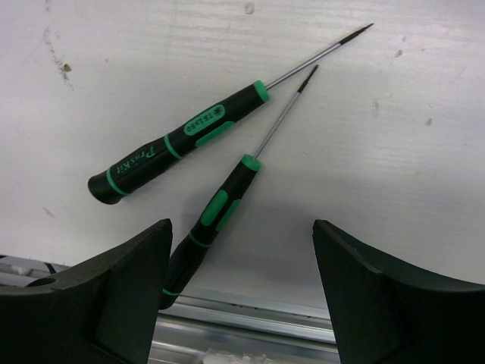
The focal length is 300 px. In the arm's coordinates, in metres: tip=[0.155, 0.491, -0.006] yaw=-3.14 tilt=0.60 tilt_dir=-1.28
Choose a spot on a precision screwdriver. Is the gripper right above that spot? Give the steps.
Precision screwdriver: at (157, 155)
Going straight down, the gripper lands at: (245, 224)
Error right in the image ≈ -0.039 m
Error up in the image ≈ 0.038 m
Image right, in the arm's axes = (cos(yaw), sin(yaw)) = (cos(-3.14), sin(-3.14)) = (-1.000, -0.002)
Image up, in the arm's axes = (-sin(yaw), cos(yaw)) = (0.002, -1.000)
Move = error right × image right + error up × image up = -0.039 × (-1.000, -0.002) + 0.038 × (0.002, -1.000) = (0.039, -0.038) m
New position = tip + move = (0.155, 0.491) + (0.039, -0.038) = (0.194, 0.453) m
Length of the move = √(0.039² + (-0.038)²) = 0.054 m
Lined up (within 0.02 m)? 0.054 ≥ 0.02, so no
